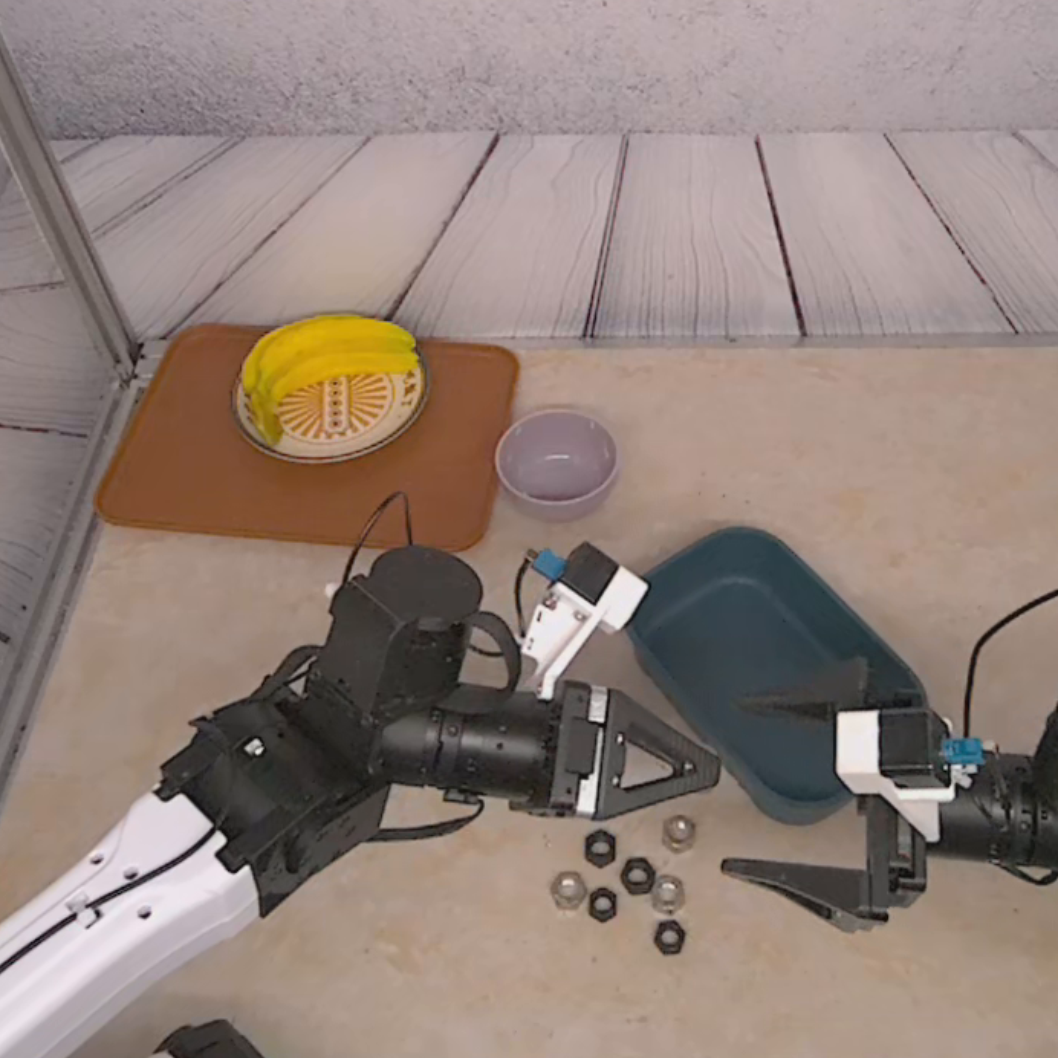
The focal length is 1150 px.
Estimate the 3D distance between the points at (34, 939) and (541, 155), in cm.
80.0
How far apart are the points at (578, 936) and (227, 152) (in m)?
0.758
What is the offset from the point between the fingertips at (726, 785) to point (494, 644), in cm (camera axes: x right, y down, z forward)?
-11.9, -9.1, -7.8
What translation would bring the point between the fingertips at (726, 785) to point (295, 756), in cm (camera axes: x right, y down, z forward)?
-21.1, -4.0, -8.7
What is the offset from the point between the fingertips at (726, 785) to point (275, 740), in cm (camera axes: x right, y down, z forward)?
-22.1, -4.7, -8.4
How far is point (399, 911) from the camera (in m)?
0.863
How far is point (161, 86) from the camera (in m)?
1.036
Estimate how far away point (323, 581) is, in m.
1.045
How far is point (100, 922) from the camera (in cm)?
47.0
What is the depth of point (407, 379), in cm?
118.4
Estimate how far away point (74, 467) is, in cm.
119.1
